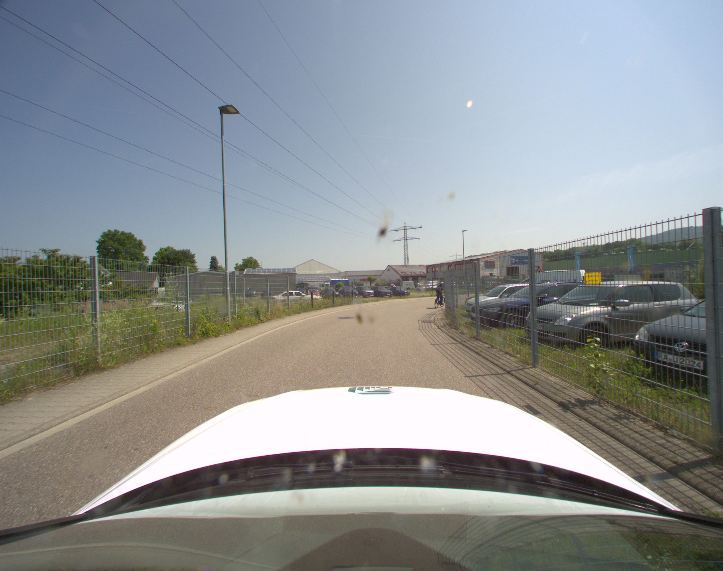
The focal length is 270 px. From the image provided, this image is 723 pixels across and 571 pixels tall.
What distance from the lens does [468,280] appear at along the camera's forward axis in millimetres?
7903

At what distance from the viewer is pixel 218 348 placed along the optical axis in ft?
22.0

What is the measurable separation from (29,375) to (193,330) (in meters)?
4.01

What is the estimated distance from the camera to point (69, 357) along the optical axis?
5.20 meters

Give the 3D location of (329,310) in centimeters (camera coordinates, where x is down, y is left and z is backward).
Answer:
(160, 227, -1655)

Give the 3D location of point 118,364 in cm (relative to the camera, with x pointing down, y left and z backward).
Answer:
(153, 476, -520)

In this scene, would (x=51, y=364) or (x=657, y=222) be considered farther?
(x=51, y=364)

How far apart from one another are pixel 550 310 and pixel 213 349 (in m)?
7.11

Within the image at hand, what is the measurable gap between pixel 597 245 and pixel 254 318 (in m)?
10.6

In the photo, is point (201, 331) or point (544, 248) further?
point (201, 331)

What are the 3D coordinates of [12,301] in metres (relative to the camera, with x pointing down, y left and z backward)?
(0.69, 14.28, -10.92)

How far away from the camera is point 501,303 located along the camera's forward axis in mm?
5855

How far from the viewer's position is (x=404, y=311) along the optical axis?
1589 cm

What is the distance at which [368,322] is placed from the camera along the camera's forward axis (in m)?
11.2

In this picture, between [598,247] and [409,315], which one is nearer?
[598,247]

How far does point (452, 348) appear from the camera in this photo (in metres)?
6.54

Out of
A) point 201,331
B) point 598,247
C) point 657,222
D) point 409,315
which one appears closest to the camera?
point 657,222

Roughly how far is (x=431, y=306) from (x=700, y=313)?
1647 cm

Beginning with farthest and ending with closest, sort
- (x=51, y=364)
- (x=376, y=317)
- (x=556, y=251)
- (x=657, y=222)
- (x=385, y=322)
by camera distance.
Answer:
(x=376, y=317) > (x=385, y=322) > (x=51, y=364) > (x=556, y=251) > (x=657, y=222)

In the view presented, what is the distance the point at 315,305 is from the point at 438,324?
9.04 meters

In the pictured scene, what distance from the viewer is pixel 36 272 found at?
11.6 metres

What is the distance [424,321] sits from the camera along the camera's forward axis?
11398 mm

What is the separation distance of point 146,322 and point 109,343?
2.04 meters
